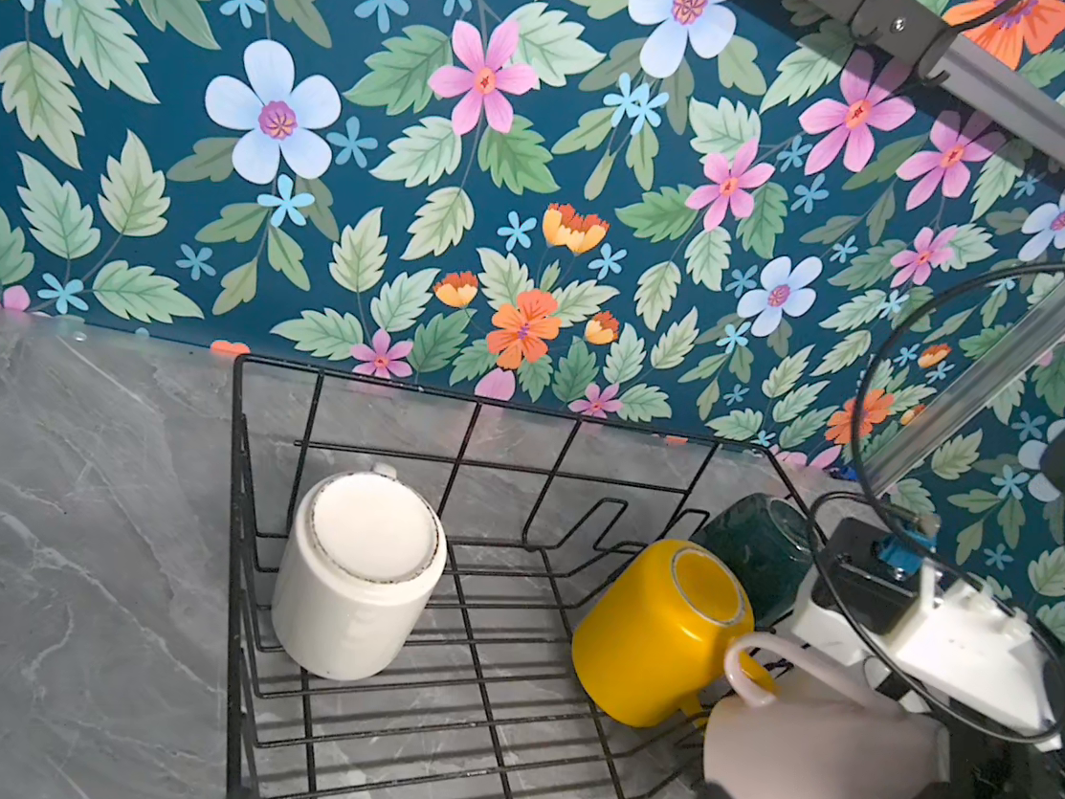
- For a 0.14 m opening, is the white mug located at <369, 546> narrow enough?
- Yes
- What's the camera depth reading for the white mug located at <369, 546>?
- 0.335 m
